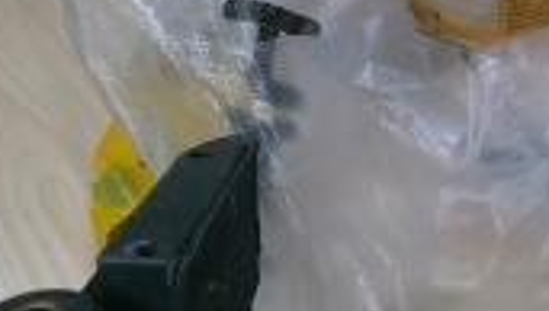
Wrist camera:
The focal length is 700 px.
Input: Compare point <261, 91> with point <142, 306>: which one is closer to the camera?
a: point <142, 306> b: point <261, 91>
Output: a
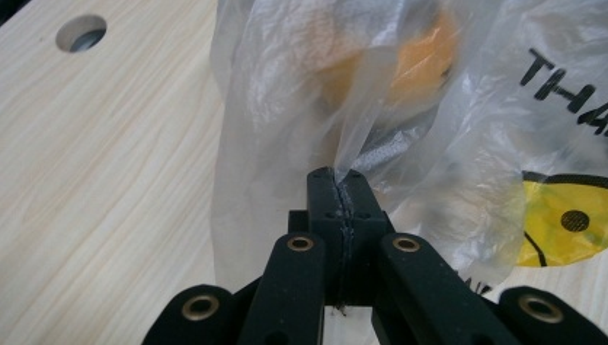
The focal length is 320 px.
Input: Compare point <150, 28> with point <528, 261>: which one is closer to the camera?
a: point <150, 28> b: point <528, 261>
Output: b
